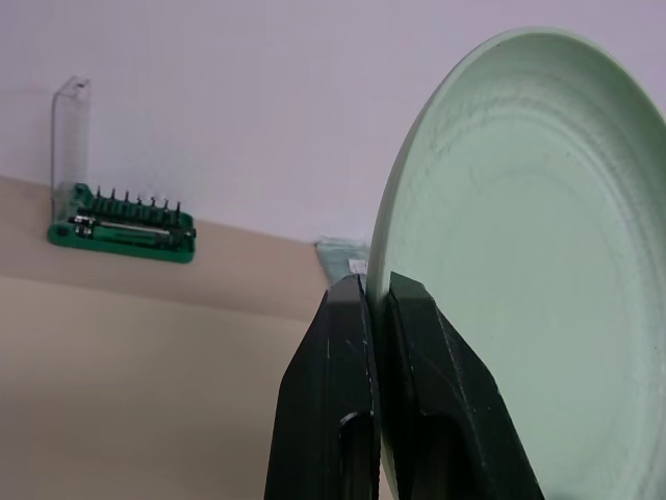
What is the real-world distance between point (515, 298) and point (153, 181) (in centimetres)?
53.5

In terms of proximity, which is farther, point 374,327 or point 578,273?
point 578,273

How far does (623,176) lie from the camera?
0.579ft

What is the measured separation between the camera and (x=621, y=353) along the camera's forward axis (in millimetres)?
172

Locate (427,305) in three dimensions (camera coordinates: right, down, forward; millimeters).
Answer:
(17, 10, 77)

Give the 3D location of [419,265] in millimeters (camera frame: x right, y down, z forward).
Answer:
(25, 4, 120)

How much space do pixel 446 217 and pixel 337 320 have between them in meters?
0.069

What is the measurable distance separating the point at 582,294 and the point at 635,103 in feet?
0.267

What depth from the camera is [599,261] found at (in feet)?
0.558

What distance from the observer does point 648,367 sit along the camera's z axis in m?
0.179

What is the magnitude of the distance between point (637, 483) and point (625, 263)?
89 millimetres

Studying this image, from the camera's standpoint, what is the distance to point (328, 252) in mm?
644

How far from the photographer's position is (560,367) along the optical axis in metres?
0.150

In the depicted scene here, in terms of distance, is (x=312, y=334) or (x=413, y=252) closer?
(x=312, y=334)

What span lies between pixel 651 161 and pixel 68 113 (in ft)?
1.737

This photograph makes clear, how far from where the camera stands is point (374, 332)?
0.269 ft

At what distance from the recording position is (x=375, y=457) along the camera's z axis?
6.1 cm

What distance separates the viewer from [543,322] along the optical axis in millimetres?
146

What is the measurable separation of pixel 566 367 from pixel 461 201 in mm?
77

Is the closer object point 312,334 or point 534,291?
point 312,334

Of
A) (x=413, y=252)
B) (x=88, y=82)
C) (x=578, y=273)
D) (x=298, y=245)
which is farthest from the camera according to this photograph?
(x=298, y=245)

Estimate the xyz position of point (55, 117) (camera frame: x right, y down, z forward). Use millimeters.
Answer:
(-304, -149, 447)

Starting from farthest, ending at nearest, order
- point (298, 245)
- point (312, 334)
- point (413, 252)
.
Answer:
1. point (298, 245)
2. point (413, 252)
3. point (312, 334)
